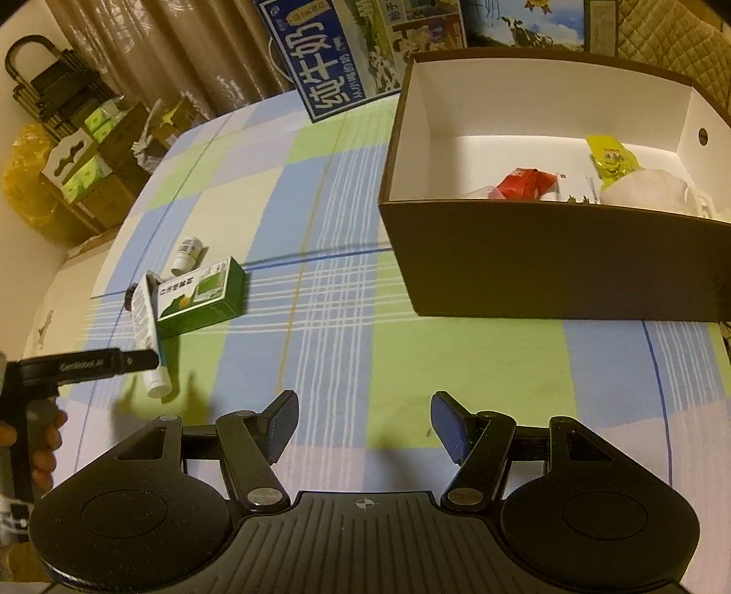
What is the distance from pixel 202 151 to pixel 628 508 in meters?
0.715

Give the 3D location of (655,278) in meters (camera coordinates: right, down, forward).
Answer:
(0.186, -0.025, 0.158)

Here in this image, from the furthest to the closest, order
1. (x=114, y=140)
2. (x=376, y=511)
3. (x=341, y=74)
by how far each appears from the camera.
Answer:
1. (x=114, y=140)
2. (x=341, y=74)
3. (x=376, y=511)

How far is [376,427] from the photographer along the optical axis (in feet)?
0.760

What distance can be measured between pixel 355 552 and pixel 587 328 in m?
0.246

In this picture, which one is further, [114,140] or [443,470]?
[114,140]

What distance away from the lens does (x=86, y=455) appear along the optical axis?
0.946 ft

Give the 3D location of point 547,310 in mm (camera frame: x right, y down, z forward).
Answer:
(132, -5, 222)

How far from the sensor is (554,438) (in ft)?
0.240

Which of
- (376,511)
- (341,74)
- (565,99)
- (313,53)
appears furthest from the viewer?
(341,74)

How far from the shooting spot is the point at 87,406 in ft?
1.073

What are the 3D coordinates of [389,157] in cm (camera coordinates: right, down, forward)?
(1.6, -9.6, 19.1)

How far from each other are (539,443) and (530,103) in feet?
1.203

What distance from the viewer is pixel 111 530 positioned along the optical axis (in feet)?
0.126

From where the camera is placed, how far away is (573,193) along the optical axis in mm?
246

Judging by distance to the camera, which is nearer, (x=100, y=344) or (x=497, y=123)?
(x=497, y=123)

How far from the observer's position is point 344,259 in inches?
12.50

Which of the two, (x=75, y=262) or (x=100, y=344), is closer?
(x=100, y=344)

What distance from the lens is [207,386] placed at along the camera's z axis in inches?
11.43

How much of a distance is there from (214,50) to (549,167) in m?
1.617

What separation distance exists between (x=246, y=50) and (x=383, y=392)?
160.2 cm

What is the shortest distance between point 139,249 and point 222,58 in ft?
4.462

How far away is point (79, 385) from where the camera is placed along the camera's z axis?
0.351m
